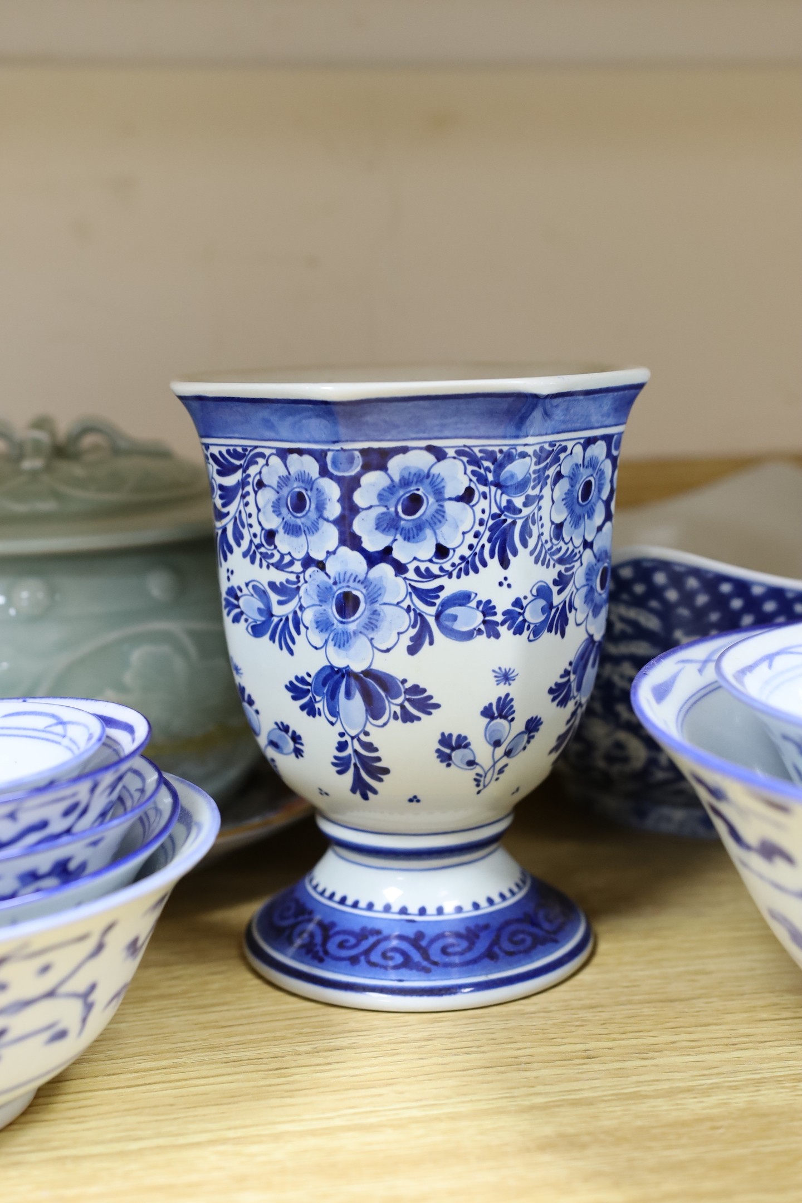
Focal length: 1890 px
d_depth(the spot at pixel [250, 15], the footed vase at [414, 658]): 19 centimetres
measured depth of the vase pedestal foot: 55 centimetres
sensor-to-vase flared rim at [405, 381] distance: 53 centimetres
the spot at pixel [298, 704] range from camera: 54 centimetres
depth to the spot at pixel [452, 705]: 52 centimetres
range the vase pedestal foot at [416, 924] to the vase flared rim at [405, 381]: 16 centimetres
depth reading for the spot at pixel [736, 611]: 60 centimetres
point-to-point distance the footed vase at [414, 658]–the spot at pixel [250, 15]: 31 centimetres
